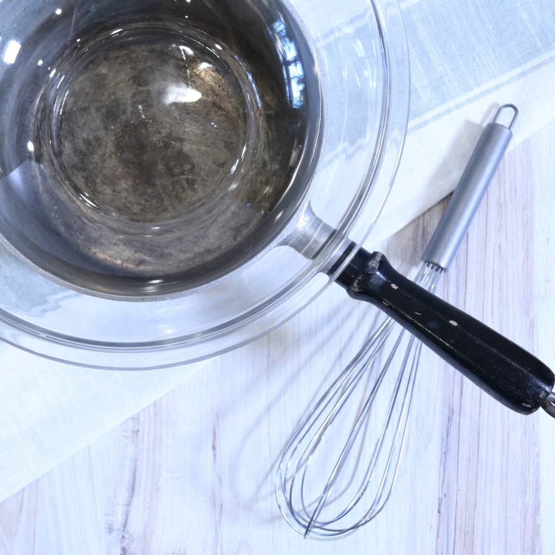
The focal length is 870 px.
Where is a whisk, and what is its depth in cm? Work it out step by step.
Position in the image: (375, 391)
Edges: (305, 533), (508, 104)
Size in pixels = sqrt((508 - 305)^2 + (533 - 104)^2) = 475 px
Real size ≈ 26.5 cm
Distance from the camera = focal length * real size / size in pixels = 870 * 26.5 / 475 = 48.5 cm
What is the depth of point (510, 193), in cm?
48.9
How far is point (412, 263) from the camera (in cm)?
48.1
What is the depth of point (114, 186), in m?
0.47
